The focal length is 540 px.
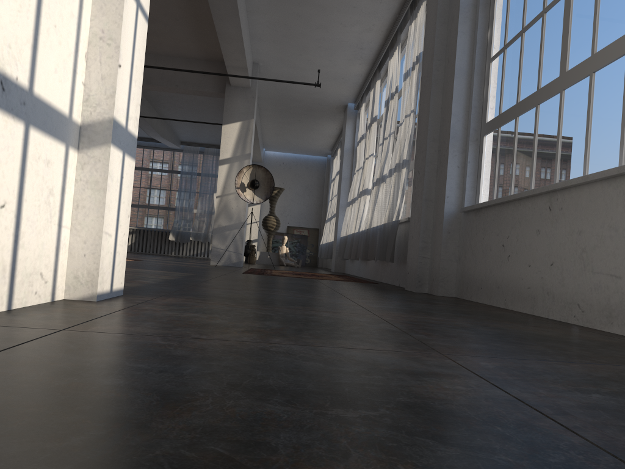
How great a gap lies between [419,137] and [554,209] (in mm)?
2739

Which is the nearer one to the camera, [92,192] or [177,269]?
[92,192]

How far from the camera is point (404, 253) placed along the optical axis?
6788mm

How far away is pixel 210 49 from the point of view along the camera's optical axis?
9996mm

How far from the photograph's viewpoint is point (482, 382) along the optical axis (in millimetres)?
1262

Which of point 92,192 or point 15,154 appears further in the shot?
point 92,192

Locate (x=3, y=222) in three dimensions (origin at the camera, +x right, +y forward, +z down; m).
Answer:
(-1.08, 1.76, -0.08)

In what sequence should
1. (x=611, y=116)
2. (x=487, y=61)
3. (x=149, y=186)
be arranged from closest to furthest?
(x=611, y=116), (x=487, y=61), (x=149, y=186)

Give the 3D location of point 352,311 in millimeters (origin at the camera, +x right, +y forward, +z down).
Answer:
(90, 2851, 342)

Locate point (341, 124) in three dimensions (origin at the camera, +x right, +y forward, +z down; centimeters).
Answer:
(16, 1465, -331)

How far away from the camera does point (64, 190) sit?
2223 mm

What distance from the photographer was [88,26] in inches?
92.0

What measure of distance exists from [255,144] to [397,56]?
8.07m

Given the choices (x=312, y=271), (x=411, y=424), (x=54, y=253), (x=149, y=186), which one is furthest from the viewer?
(x=149, y=186)

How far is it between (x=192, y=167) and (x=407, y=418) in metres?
18.9

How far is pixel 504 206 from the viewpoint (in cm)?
430

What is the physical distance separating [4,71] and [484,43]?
4.61m

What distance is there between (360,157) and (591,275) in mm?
8846

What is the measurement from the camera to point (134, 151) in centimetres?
272

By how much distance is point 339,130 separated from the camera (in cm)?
1534

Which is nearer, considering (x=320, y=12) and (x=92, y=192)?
(x=92, y=192)

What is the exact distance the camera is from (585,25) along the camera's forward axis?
3535 mm

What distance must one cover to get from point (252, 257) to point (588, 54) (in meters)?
12.5
